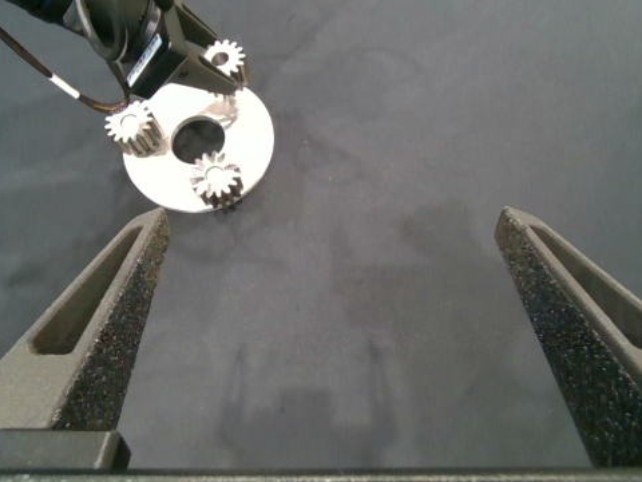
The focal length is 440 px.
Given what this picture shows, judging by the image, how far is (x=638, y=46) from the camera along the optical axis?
44.7cm

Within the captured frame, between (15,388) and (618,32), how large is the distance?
0.567m

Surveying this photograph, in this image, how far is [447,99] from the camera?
0.421 m

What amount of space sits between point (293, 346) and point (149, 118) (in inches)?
9.01

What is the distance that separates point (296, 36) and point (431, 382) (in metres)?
0.351

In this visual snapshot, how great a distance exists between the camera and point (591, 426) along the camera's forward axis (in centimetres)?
8.7

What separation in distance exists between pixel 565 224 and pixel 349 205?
0.605 ft

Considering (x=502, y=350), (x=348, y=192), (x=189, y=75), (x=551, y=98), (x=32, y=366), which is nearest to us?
(x=32, y=366)

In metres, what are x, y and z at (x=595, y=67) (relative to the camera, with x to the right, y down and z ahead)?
(0.266, -0.168, 0.438)

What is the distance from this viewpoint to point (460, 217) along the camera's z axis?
0.384 metres

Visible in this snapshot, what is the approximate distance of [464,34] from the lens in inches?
17.58

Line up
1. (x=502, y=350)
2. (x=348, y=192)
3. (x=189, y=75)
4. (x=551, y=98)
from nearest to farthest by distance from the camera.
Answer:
(x=189, y=75)
(x=502, y=350)
(x=348, y=192)
(x=551, y=98)

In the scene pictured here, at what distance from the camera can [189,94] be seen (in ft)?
1.343

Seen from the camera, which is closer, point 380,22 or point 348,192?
point 348,192

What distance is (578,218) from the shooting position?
0.386 metres

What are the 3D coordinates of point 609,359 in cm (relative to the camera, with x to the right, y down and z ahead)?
(5.2, 2.1, 8.1)

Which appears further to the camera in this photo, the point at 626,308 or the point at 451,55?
the point at 451,55

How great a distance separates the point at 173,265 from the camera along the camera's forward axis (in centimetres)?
36.3

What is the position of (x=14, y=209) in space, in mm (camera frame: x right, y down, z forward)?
(-280, -29, 375)

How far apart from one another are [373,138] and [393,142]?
1.9cm

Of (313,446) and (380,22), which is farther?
(380,22)

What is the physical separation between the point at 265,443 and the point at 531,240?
27.7 centimetres

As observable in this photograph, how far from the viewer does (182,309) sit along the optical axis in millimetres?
352
